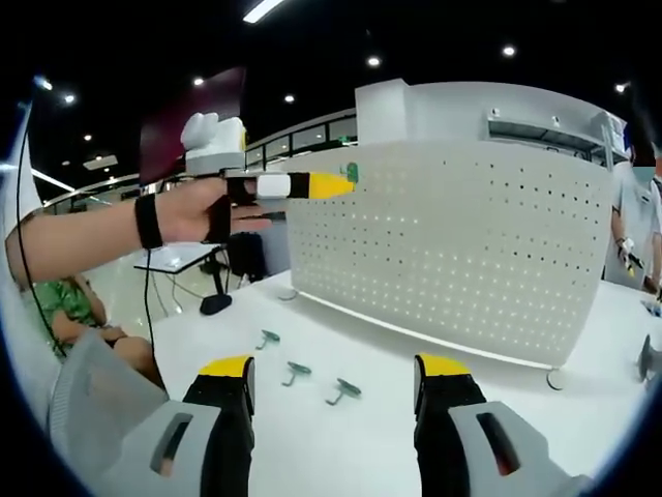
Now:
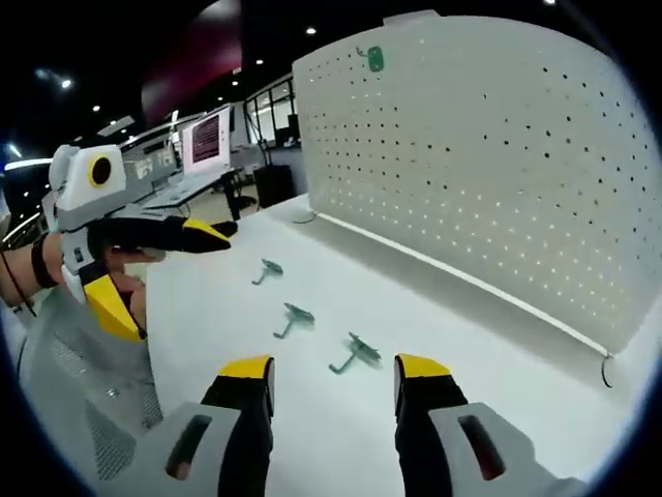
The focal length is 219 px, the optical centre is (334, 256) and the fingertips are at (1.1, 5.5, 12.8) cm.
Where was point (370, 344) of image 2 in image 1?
[352, 384]
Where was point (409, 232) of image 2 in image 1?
[381, 302]
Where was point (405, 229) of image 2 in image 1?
[378, 300]
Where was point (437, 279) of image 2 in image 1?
[406, 343]
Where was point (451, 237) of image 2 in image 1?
[418, 301]
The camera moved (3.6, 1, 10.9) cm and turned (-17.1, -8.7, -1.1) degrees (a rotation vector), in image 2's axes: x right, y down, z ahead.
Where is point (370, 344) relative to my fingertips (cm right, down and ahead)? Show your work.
In image 1: (352, 384)
Lens distortion: too large to triangulate
Estimated depth ≈ 22.1 cm
Right of the camera ≈ 3.9 cm
Down from the camera ≈ 9.5 cm
From the fingertips = (right, down, depth) - fingertips = (3.9, 9.5, 22.1) - (1.1, 5.5, 12.8) = (2.8, 4.0, 9.3) cm
If I closed now, would that point be between the fingertips? no
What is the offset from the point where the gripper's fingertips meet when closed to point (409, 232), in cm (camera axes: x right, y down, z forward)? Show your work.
In image 1: (381, 302)
Lens distortion: small
Without the rotation = (381, 302) rotated by (17.1, 8.7, 1.1) degrees = (416, 238)
Disparity in x = 416 - 409 = 7 px, too small to triangulate
Estimated depth ≈ 33.6 cm
Right of the camera ≈ 12.0 cm
Down from the camera ≈ -3.8 cm
From the fingertips = (right, down, depth) - fingertips = (12.0, -3.8, 33.6) - (1.1, 5.5, 12.8) = (10.9, -9.3, 20.8) cm
If I closed now, would that point be between the fingertips? no
